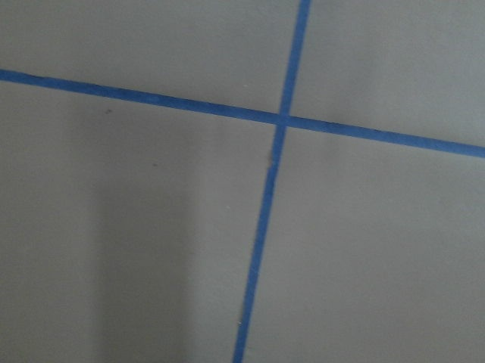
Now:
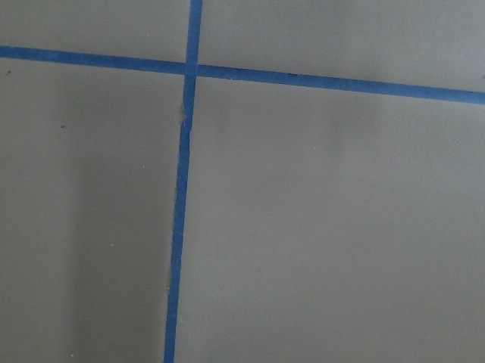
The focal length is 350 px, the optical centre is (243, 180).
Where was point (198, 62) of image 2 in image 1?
[290, 113]
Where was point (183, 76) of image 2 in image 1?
[274, 125]
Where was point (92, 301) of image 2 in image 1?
[167, 329]
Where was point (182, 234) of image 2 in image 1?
[258, 273]
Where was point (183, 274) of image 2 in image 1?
[255, 310]
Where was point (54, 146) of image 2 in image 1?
[146, 182]
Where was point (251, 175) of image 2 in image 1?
[329, 222]
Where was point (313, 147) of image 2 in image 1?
[390, 200]
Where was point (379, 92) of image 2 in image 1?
[457, 153]
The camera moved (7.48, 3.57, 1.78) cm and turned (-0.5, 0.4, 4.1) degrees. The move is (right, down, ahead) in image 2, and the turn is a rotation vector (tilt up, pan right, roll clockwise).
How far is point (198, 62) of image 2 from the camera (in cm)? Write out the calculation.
In image 1: (290, 113)
Lens distortion: small
With the camera's turn undone = (290, 113) rotated by (0.5, -0.4, -4.1) degrees = (283, 107)
Disparity in x = 283 - 198 = 85 px
Pixels from centre = 283 - 243 = 40 px
Depth = (focal length · move right - pixels from centre · move ahead) / disparity = (350 · 7.48 - 40 · 1.78) / 85 = (2618 - 71.2) / 85 = 2546.8 / 85 = 30.0 cm
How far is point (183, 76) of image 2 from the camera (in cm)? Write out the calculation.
In image 1: (274, 125)
Lens distortion: small
With the camera's turn undone = (274, 125) rotated by (0.5, -0.4, -4.1) degrees = (267, 120)
Disparity in x = 267 - 183 = 84 px
Pixels from centre = 267 - 243 = 24 px
Depth = (focal length · move right - pixels from centre · move ahead) / disparity = (350 · 7.48 - 24 · 1.78) / 84 = (2618 - 42.72) / 84 = 2575.28 / 84 = 30.7 cm
